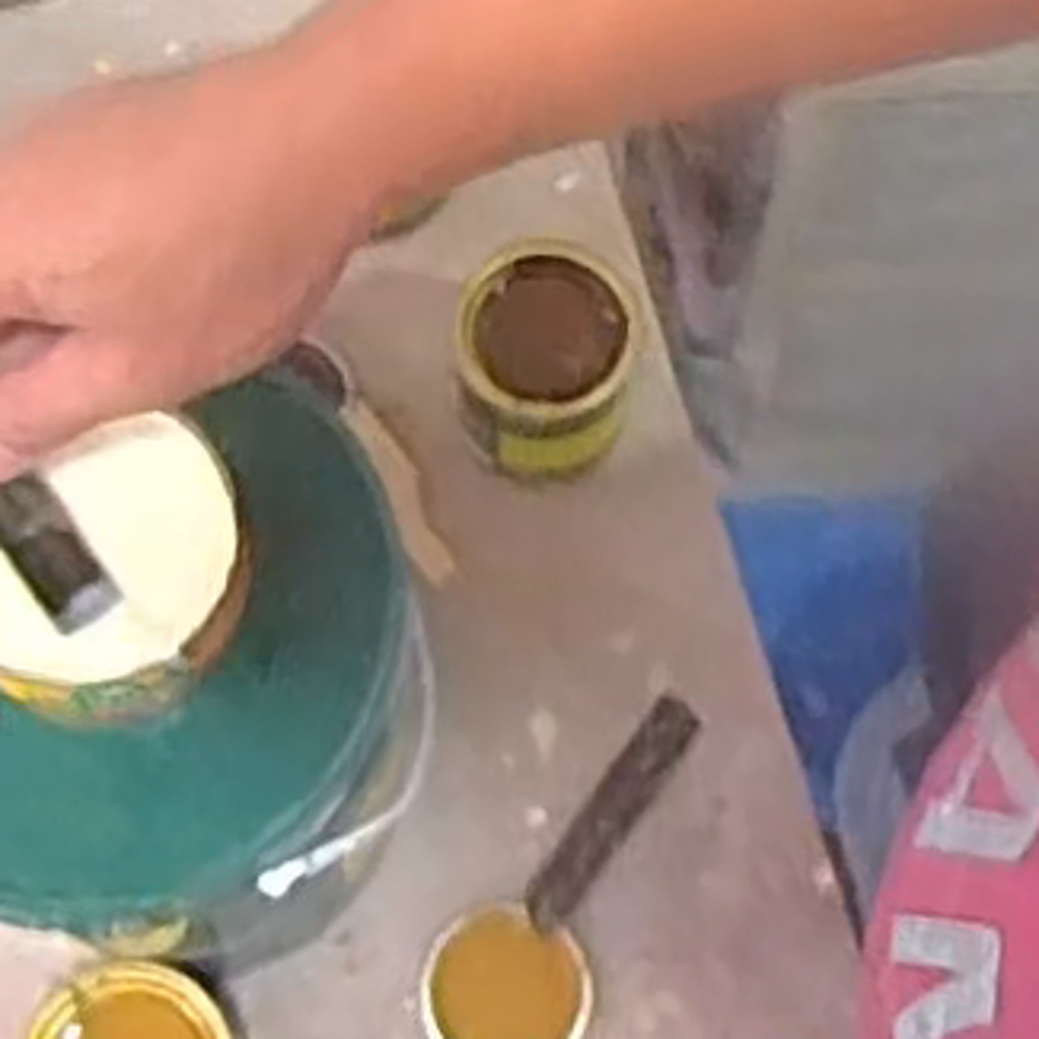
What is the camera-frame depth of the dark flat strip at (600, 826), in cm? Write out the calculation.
Edges: (688, 704), (531, 922)
Physical size across the view: about 10.2 cm
Size in the image = sqrt((688 - 531)^2 + (922 - 704)^2) = 269 px
Focal length: about 1970 px
Distance from the camera = focal length * physical size / size in the image = 1970 * 10.2 / 269 = 74.7 cm
